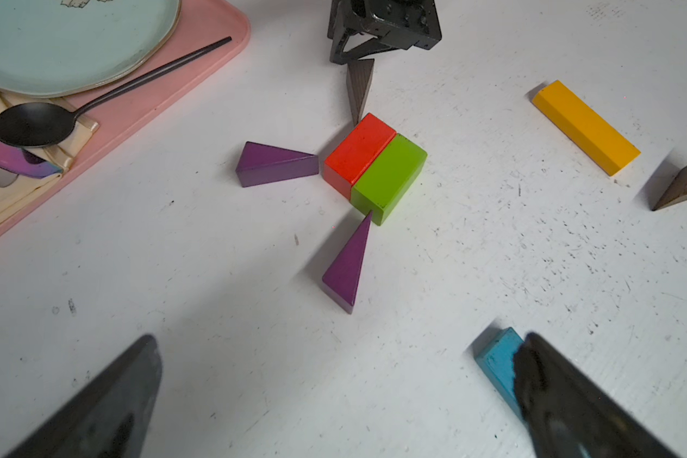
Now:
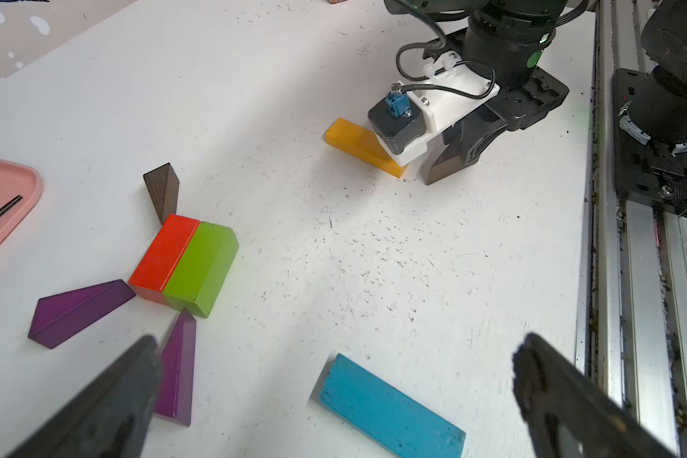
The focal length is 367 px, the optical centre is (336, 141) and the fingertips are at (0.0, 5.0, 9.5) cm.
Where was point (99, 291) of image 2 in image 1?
[298, 158]
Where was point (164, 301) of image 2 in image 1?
[347, 193]
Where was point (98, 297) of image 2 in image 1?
[295, 162]
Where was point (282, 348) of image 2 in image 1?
[447, 290]
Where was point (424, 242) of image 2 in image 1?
[624, 260]
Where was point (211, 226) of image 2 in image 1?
[408, 142]
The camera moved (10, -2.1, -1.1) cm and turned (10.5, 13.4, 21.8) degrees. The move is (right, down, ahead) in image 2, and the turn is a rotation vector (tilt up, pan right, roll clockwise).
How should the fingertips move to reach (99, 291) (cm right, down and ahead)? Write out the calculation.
Match in image 1: (298, 158)
Lens distortion: small
Corrected for the turn = (298, 158) rotated by (-10.5, -13.4, -21.8) degrees = (230, 259)
Parallax in x = 230 - 99 = 131 px
Pixels from centre = 230 - 336 = -106 px
Depth = (focal length · move right - pixels from centre · move ahead) / parallax = (367 · 10 - (-106) · (-1.1)) / 131 = (3670 - 116.6) / 131 = 3553.4 / 131 = 27.1 cm
Right of the camera ≈ -17.5 cm
Down from the camera ≈ 10.4 cm
Offset = (right, down, depth) - fingertips = (-17.5, 10.4, 27.1) - (0.0, 5.0, 9.5) = (-17.5, 5.4, 17.6) cm
Would closing now pinch that exact spot? no
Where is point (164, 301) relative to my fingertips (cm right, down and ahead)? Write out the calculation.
Match in image 1: (347, 193)
Lens distortion: small
Corrected for the turn = (347, 193) rotated by (-10.5, -13.4, -21.8) degrees = (294, 272)
Parallax in x = 294 - 164 = 130 px
Pixels from centre = 294 - 336 = -42 px
Depth = (focal length · move right - pixels from centre · move ahead) / parallax = (367 · 10 - (-42) · (-1.1)) / 130 = (3670 - 46.2) / 130 = 3623.8 / 130 = 27.9 cm
Right of the camera ≈ -13.0 cm
Down from the camera ≈ 11.3 cm
Offset = (right, down, depth) - fingertips = (-13.0, 11.3, 27.9) - (0.0, 5.0, 9.5) = (-13.0, 6.3, 18.4) cm
Would closing now pinch that exact spot? no
